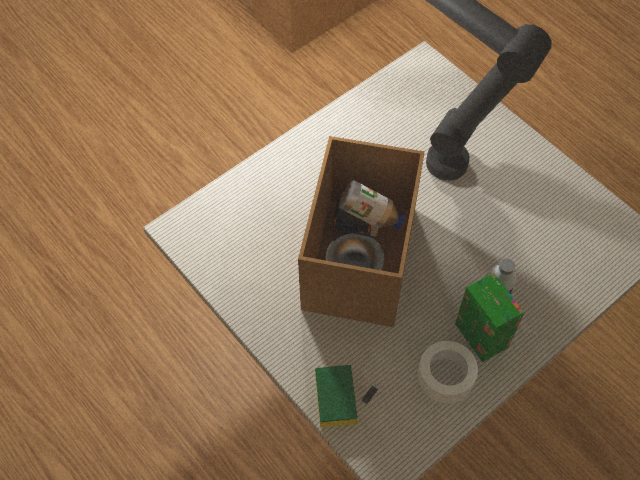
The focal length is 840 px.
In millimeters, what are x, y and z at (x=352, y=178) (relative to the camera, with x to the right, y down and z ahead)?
(71, -135, 1855)

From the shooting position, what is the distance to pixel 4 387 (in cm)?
240.5

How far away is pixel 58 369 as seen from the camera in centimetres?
243.2

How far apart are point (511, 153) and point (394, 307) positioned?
1.806ft

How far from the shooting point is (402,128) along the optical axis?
2.04 meters

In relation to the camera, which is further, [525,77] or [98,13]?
[98,13]

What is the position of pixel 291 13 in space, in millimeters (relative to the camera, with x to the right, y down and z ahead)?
(-97, -774, 2889)

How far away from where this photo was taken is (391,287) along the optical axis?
162.4 centimetres

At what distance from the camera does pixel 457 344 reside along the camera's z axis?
1.70 m

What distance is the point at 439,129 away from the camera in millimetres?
1850

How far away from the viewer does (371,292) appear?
1.66m

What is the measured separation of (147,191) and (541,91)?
4.586ft

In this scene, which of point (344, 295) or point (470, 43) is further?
point (470, 43)

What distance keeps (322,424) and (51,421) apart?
1043 mm

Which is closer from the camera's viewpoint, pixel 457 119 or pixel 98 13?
pixel 457 119

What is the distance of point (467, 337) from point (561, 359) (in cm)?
81.1

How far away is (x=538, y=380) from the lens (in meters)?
2.41
